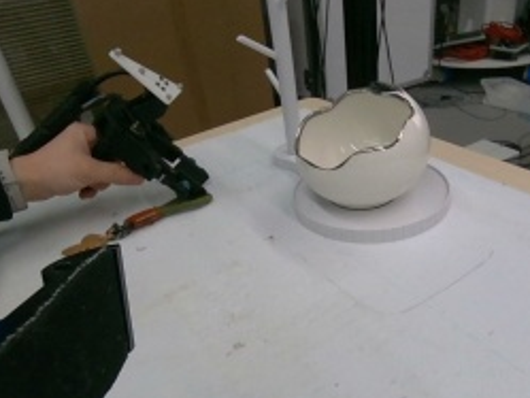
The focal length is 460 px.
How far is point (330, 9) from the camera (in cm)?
153.3
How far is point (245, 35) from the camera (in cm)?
173.3
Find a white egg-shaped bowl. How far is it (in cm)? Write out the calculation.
Position in the image: (358, 164)
Endpoints: (307, 183), (422, 114)
Apparent size = √((422 - 307)² + (183 - 114)²) = 134 px
Real size ≈ 12.4 cm
Distance = focal length × real size / apparent size = 460 × 12.4 / 134 = 42.6 cm
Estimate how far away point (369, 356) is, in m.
0.331
